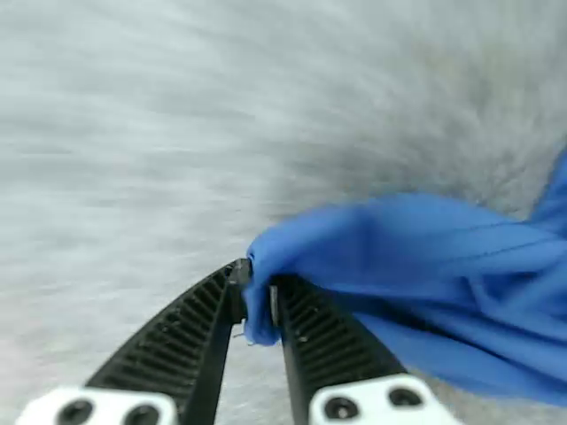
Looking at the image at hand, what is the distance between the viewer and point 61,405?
0.232 feet

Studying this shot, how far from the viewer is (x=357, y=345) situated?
91mm

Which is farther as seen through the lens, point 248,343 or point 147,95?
point 248,343

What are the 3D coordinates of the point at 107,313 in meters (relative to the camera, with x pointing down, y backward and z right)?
(0.046, -0.178, -0.074)

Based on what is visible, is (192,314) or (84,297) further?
(84,297)

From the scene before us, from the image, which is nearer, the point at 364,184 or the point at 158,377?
the point at 158,377

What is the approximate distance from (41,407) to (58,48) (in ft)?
0.321

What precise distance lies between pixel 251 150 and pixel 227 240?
39 millimetres

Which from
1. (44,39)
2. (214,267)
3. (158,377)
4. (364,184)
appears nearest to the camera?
(158,377)

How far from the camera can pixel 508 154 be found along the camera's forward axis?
13.4 centimetres

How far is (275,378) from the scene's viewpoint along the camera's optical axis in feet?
0.649

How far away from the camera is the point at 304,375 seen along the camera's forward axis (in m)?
0.085

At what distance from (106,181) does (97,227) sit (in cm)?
2.1

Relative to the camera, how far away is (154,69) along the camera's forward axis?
0.121m

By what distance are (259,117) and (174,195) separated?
0.043 meters

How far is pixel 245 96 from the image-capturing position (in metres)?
0.125

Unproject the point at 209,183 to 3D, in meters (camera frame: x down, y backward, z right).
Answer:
(-0.009, -0.143, -0.023)

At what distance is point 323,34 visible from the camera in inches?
4.48

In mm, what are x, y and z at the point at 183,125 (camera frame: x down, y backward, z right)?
(-27, -131, -29)

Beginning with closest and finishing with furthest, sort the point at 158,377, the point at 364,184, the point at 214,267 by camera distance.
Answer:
the point at 158,377 < the point at 364,184 < the point at 214,267

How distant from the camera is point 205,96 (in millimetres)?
125

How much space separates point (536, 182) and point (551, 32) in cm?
5.1

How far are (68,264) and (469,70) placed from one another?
161 millimetres
